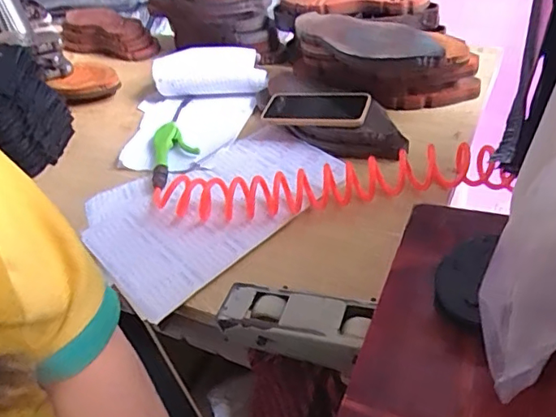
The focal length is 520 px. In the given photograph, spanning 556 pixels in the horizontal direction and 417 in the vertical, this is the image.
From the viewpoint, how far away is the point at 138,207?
78.2 centimetres

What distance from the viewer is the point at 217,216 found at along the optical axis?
2.381 feet

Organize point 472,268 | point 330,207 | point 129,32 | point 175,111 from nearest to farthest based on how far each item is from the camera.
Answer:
point 472,268 → point 330,207 → point 175,111 → point 129,32

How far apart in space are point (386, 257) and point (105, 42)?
0.892 metres

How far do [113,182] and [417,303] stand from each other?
0.561 m

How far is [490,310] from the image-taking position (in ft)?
0.856

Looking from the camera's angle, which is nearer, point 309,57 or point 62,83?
point 309,57

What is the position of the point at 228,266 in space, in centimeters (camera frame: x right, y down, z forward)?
(-6.3, 7.4, 66.7)

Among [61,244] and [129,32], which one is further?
[129,32]

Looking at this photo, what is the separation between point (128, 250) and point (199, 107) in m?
0.356

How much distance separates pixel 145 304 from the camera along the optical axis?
0.638 metres

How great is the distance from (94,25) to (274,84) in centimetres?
54.7

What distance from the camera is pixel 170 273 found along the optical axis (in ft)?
2.193

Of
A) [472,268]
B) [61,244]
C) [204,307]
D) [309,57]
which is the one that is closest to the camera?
[61,244]

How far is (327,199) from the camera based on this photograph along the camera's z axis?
28.33 inches

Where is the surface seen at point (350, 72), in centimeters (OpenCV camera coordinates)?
(11.9, -22.4, 85.9)

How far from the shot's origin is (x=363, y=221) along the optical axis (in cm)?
69.7

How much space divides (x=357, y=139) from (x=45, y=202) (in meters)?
0.518

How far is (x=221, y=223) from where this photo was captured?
2.339 feet

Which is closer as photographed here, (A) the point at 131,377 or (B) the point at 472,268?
(A) the point at 131,377

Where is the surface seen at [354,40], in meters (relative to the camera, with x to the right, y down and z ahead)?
(0.119, -0.264, 0.818)

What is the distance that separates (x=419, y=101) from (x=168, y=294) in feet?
1.674

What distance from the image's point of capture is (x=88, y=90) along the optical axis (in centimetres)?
103.2
